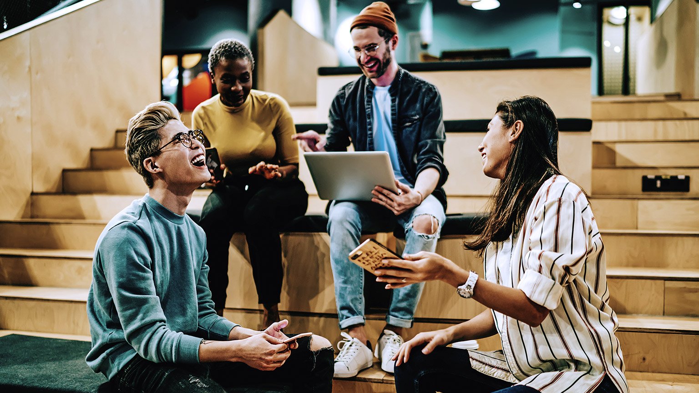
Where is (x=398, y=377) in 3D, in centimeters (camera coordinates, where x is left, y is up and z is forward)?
(-12, -46, 121)

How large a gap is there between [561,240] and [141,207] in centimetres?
92

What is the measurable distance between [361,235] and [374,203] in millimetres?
157

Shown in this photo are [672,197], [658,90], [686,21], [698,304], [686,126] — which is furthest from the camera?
[658,90]

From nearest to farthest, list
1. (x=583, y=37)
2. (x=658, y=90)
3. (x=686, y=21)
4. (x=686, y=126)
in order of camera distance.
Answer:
(x=686, y=126)
(x=686, y=21)
(x=658, y=90)
(x=583, y=37)

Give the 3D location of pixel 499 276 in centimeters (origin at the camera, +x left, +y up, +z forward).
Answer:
(-36, -19, 114)

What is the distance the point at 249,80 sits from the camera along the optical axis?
78.7 inches

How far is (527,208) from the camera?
1.06 meters

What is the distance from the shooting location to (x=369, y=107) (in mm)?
2051

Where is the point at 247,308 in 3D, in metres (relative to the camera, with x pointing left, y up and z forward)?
(0.44, -0.49, 2.06)

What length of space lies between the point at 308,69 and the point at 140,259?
5.67 meters

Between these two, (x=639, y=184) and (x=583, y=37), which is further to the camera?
(x=583, y=37)

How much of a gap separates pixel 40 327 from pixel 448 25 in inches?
348

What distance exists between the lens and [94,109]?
140 inches

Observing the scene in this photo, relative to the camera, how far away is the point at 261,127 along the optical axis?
81.0 inches

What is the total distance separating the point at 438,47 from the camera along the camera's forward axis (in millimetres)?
9312

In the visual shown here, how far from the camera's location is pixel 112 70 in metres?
3.78

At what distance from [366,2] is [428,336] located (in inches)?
342

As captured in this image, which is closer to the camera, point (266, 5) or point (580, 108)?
point (580, 108)

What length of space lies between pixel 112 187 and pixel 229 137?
154 cm

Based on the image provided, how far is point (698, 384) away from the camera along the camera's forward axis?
5.44 ft

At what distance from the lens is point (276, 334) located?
3.71 ft

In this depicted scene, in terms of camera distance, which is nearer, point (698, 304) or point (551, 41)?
point (698, 304)
